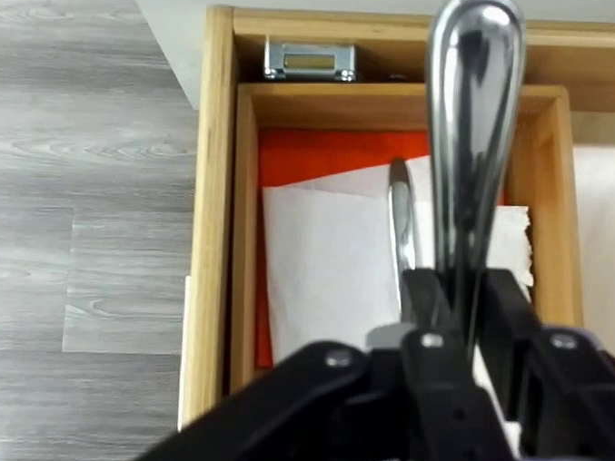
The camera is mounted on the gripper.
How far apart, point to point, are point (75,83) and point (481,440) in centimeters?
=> Around 114.8 centimeters, point to point.
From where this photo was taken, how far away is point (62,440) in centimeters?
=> Estimated at 103.1 centimeters.
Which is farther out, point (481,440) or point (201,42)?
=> Point (201,42) is farther.
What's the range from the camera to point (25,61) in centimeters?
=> Around 114.0 centimeters.
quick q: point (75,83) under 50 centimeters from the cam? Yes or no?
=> No
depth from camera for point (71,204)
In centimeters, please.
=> Estimated at 109.3 centimeters.
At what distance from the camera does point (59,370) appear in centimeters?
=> 104.8 centimeters or so.
